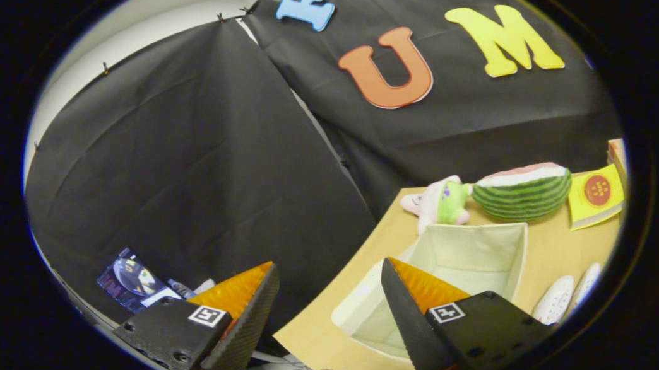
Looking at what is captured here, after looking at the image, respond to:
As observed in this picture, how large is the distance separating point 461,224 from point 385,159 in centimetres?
46.6

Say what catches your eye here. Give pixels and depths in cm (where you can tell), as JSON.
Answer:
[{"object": "watermelon-slice plush", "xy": [524, 192]}, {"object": "cream fabric storage box", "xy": [473, 255], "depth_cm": 31.2}, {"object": "wooden table", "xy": [543, 249]}, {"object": "pink-and-green plush toy", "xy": [439, 202], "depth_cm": 47.4}, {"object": "yellow booklet", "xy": [596, 195]}]

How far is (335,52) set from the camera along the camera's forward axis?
0.625 m

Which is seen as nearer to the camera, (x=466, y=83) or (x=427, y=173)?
(x=466, y=83)

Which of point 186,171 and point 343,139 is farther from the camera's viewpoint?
point 343,139

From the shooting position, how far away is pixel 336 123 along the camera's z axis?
32.55 inches

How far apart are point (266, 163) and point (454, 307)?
768mm

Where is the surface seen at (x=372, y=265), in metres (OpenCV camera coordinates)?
(0.125, 0.268, 0.536)

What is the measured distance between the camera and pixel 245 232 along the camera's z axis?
0.708 meters

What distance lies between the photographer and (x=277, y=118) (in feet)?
2.543

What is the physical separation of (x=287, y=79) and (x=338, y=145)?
0.440 meters

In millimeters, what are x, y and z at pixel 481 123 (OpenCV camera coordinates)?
(491, -223, 485)

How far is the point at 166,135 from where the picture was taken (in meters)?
0.544

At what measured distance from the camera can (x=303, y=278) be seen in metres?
0.821

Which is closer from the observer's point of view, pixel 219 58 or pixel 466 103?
pixel 466 103

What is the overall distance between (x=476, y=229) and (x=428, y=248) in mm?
118

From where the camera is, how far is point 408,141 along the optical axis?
691 mm

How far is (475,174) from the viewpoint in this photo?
1.941 feet
